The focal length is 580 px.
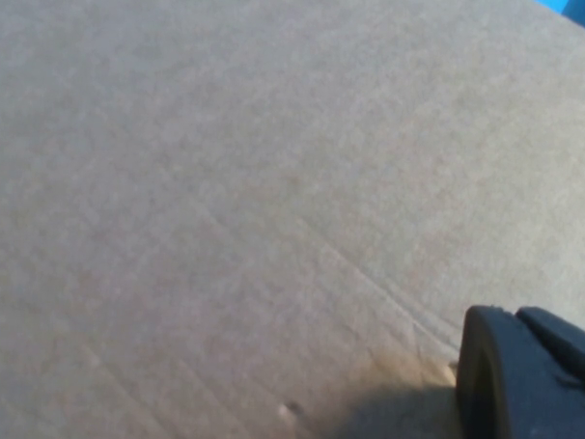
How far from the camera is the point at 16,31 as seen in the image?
160mm

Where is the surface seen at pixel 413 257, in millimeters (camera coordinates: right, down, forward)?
(28, 9, 137)

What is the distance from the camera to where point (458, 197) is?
5.84 inches

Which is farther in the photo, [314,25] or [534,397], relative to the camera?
[314,25]

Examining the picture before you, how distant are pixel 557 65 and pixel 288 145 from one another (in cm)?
9.3

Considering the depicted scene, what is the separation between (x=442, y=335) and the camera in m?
0.13

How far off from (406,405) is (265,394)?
0.03 m

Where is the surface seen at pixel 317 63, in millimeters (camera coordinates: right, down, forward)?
(7, -45, 171)

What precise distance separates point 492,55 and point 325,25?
0.170ft

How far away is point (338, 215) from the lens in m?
0.14

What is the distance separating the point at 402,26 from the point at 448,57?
0.058ft

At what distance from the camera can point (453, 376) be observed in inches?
4.75

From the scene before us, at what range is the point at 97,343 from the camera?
0.381 ft

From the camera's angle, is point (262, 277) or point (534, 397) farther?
point (262, 277)

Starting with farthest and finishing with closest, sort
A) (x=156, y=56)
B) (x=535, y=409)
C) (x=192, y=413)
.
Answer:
(x=156, y=56), (x=192, y=413), (x=535, y=409)

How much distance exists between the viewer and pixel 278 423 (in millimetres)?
112

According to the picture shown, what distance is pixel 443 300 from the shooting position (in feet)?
0.43

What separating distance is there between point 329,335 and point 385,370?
13 millimetres

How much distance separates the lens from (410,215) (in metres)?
0.14

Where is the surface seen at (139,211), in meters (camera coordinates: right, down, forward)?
(-0.035, -0.002, 0.134)

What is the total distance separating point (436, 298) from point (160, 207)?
0.07 metres

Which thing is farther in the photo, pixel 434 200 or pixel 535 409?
pixel 434 200

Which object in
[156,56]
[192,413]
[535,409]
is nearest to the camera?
[535,409]
